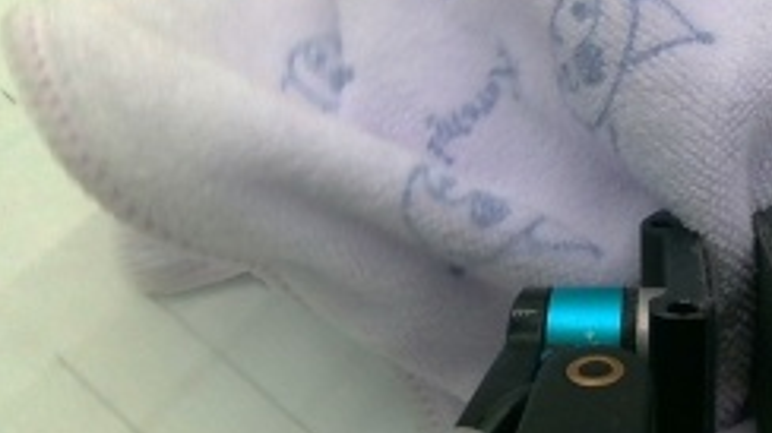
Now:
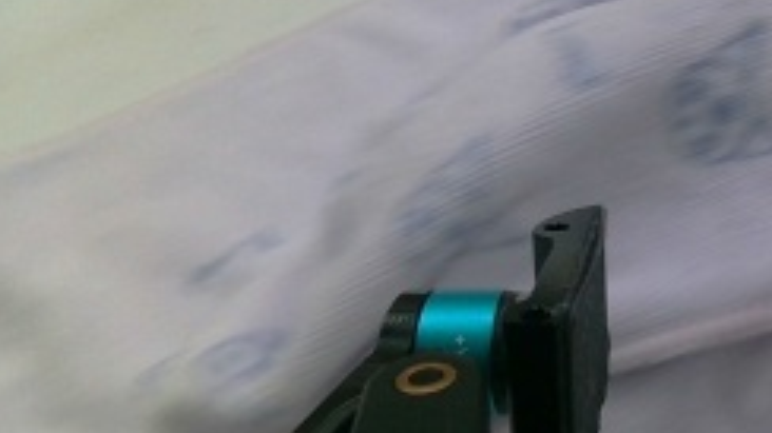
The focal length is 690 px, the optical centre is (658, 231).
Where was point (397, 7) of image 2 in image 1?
out of view
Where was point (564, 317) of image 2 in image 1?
on the gripper
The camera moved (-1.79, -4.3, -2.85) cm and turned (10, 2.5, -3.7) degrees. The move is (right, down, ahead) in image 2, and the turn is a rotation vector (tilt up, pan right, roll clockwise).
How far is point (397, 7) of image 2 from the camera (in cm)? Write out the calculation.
In image 1: out of view, so can't triangulate
Depth ≈ 28.0 cm
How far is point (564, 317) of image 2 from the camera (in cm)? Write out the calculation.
In image 1: it moves with the camera, so can't triangulate
Depth ≈ 7.7 cm
